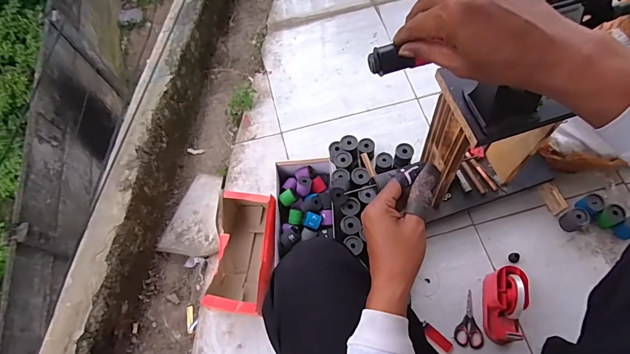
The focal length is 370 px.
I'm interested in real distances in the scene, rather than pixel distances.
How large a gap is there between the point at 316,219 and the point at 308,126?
328 millimetres

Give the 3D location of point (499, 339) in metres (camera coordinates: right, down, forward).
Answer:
(0.388, 0.340, 0.725)

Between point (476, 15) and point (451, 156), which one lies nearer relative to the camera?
point (476, 15)

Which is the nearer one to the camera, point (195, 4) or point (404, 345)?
point (404, 345)

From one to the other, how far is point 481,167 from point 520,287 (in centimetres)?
28.9

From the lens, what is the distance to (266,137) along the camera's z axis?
1041 millimetres

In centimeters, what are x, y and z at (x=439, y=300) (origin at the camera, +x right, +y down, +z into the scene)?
(28.2, 27.9, 79.2)

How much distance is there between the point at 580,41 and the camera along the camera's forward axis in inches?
11.29

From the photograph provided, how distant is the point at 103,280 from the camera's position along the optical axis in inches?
31.04

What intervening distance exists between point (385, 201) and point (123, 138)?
0.77 m

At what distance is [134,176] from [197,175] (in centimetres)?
18.0

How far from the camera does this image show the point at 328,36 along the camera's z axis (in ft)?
3.92

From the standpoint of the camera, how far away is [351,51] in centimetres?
115.3

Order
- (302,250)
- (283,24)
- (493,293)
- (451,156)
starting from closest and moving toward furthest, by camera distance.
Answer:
1. (302,250)
2. (451,156)
3. (493,293)
4. (283,24)

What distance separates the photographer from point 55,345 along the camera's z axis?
722 mm

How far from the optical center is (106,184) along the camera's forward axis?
890 millimetres

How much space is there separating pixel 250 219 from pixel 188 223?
0.17 metres

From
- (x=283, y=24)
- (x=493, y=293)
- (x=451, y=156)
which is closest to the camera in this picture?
(x=451, y=156)

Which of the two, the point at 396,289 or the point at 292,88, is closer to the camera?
the point at 396,289

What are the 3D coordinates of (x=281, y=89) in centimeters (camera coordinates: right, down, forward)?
(-9.7, -25.6, 111.3)

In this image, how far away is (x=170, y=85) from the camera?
40.40 inches

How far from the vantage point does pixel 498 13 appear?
29.6 cm

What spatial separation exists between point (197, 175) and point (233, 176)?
120 millimetres
